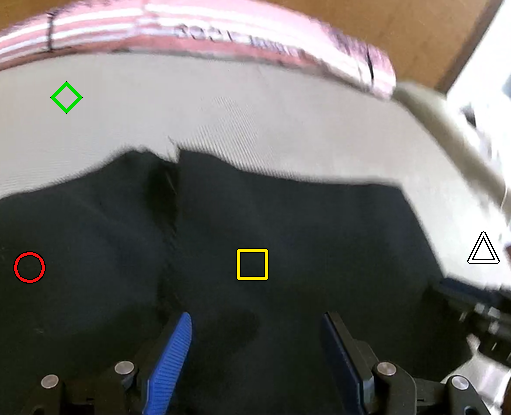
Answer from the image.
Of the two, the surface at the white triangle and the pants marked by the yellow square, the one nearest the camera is the pants marked by the yellow square.
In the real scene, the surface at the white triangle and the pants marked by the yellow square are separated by 0.425m, point to point.
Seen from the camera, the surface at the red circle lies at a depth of 0.114m.
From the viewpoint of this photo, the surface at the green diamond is 0.226m away.
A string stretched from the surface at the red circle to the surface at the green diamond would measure 0.208m.
